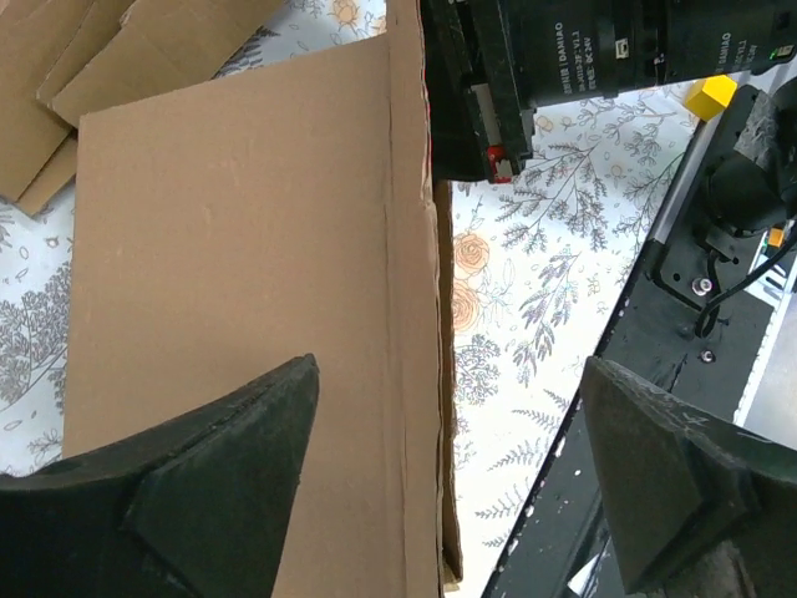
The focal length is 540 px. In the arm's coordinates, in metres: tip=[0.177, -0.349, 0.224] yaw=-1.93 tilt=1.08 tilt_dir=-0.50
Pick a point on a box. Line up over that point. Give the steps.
Box: pixel (260, 254)
Going straight down, the gripper lands at: (374, 392)
Offset right in the image ≈ -0.062 m
Offset up in the image ≈ 0.055 m
Image right, in the arm's axes = (cos(yaw), sin(yaw)) = (cos(-1.93), sin(-1.93)) = (-0.352, -0.936)
Image up, in the arm's axes = (-sin(yaw), cos(yaw)) = (0.936, -0.352)
Move = offset right · image right + offset up · image up = -0.062 · (-0.352, -0.936) + 0.055 · (0.936, -0.352) = (0.073, 0.039) m
New position = tip + move = (0.177, -0.349) + (0.073, 0.039) = (0.250, -0.310) m
Distance to move = √(0.073² + 0.039²) = 0.083 m
Already lined up (within 0.02 m)? 0.083 ≥ 0.02, so no
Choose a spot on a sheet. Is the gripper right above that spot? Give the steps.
Sheet: pixel (551, 231)
Going straight down, the gripper lands at: (374, 392)
Offset right in the image ≈ 0.127 m
Offset up in the image ≈ 0.118 m
Image right, in the arm's axes = (cos(yaw), sin(yaw)) = (cos(-1.93), sin(-1.93)) = (-0.352, -0.936)
Image up, in the arm's axes = (-sin(yaw), cos(yaw)) = (0.936, -0.352)
Move = offset right · image right + offset up · image up = 0.127 · (-0.352, -0.936) + 0.118 · (0.936, -0.352) = (0.066, -0.160) m
New position = tip + move = (0.177, -0.349) + (0.066, -0.160) = (0.243, -0.509) m
Distance to move = √(0.066² + (-0.160)²) = 0.173 m
Lined up (within 0.02 m)? 0.173 ≥ 0.02, so no
